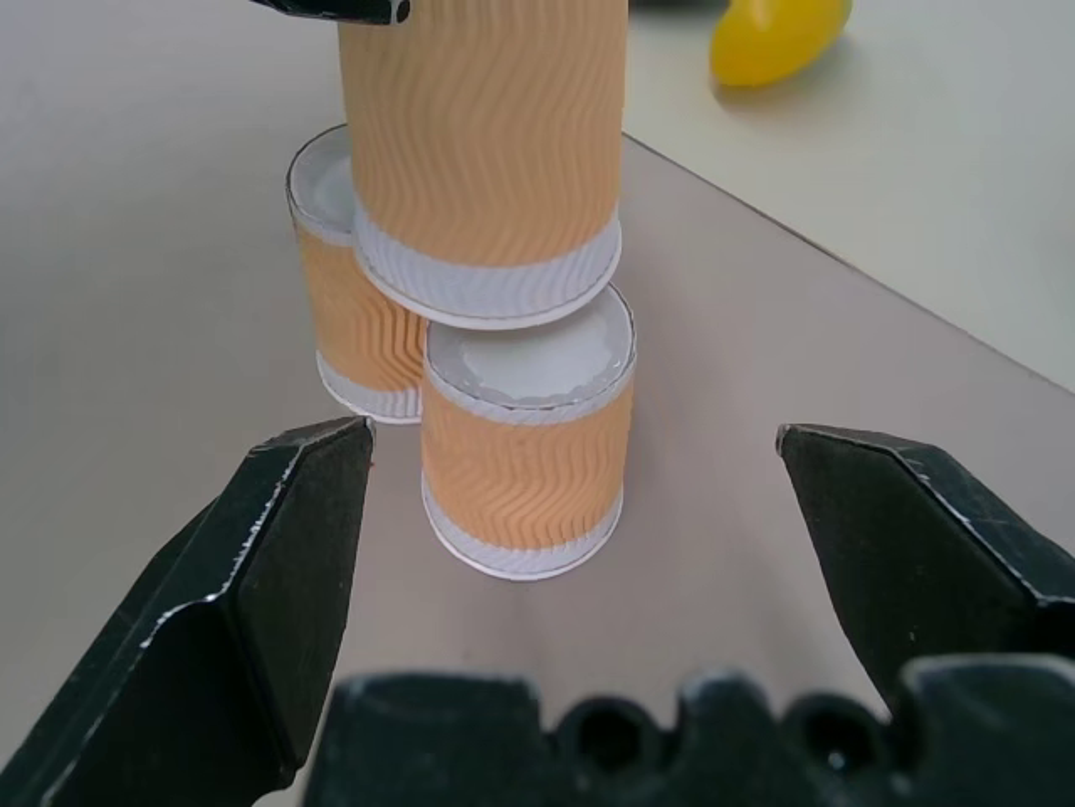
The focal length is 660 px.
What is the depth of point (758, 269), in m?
0.322
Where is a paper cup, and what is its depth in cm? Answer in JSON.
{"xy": [482, 105], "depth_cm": 12.2}
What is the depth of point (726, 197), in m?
0.352
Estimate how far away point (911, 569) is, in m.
0.072
